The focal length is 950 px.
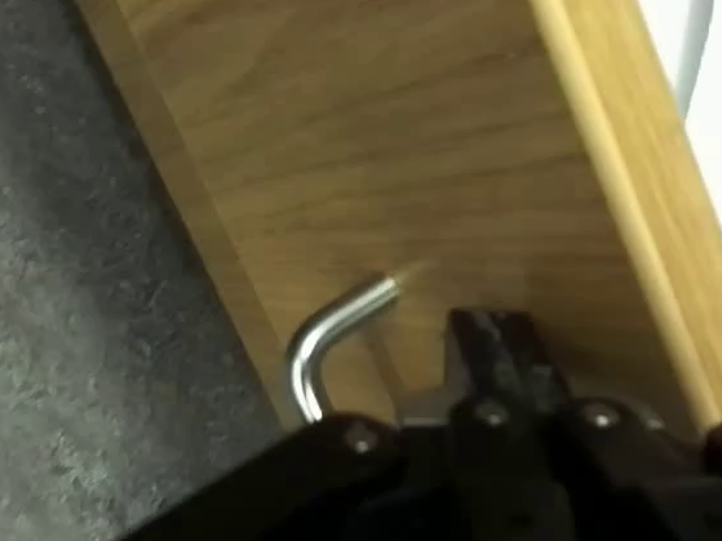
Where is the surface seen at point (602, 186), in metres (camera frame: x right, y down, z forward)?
(0.034, -0.012, 0.137)

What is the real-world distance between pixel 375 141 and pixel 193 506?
0.293ft

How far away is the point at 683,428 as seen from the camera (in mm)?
146

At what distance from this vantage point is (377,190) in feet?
0.606

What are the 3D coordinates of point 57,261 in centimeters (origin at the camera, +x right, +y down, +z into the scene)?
(-30.5, -0.9, 93.6)

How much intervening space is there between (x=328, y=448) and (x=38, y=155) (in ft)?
2.876

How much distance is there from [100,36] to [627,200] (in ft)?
2.499

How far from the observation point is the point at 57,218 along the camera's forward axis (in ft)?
3.067

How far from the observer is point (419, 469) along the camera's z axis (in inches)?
4.93

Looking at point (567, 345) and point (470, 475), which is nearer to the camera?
point (470, 475)

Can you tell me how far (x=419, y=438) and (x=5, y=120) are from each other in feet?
2.859

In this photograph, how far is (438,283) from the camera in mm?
183

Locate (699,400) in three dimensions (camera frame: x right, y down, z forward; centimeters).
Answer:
(4.9, 1.9, 14.3)

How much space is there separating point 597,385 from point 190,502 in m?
0.078

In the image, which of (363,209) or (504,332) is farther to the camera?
(363,209)

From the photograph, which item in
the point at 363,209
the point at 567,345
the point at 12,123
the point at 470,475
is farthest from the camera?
the point at 12,123

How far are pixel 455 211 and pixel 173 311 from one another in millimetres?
859

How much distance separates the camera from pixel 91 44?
94.4cm

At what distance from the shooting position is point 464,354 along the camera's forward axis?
0.152 meters

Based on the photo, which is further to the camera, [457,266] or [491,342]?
[457,266]

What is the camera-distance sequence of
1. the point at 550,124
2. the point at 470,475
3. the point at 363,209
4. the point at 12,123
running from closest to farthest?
the point at 470,475 → the point at 550,124 → the point at 363,209 → the point at 12,123

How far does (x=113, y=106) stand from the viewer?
95.7cm

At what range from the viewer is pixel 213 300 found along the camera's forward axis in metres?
1.017
